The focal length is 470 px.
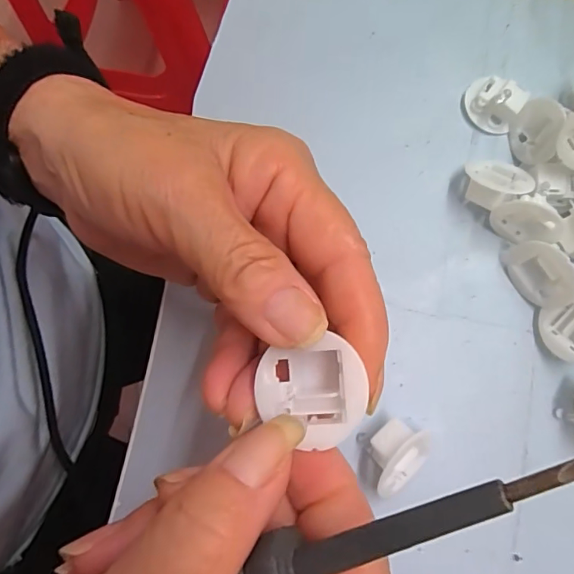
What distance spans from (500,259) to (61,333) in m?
0.276

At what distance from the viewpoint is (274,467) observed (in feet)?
0.428

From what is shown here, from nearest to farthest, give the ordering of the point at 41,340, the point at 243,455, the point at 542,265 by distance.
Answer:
the point at 243,455, the point at 542,265, the point at 41,340

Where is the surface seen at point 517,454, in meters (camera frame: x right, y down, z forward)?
(0.104, 0.073, 0.217)

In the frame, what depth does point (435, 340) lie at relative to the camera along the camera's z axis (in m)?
0.225

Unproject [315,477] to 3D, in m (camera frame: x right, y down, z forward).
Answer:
(0.009, 0.051, 0.139)

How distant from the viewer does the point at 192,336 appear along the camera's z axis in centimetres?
23.7

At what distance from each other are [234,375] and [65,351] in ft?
0.708

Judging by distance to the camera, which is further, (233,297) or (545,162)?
(545,162)

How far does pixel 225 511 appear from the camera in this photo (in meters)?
0.121

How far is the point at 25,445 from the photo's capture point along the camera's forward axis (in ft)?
0.988

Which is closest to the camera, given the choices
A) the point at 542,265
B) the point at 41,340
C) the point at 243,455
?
the point at 243,455

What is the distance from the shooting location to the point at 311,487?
138 mm

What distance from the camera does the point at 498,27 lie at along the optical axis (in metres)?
0.241

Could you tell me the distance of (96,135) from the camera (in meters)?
0.146

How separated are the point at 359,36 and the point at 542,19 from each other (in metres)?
0.108

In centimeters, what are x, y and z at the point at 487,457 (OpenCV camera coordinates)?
(9.0, 7.3, 21.7)

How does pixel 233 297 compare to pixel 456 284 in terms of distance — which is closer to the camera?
pixel 233 297

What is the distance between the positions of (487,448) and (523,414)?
0.023 m

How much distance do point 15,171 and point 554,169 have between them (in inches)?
9.34

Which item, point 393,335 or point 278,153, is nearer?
point 278,153

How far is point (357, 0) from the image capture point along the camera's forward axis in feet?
0.803

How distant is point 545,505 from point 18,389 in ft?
0.910
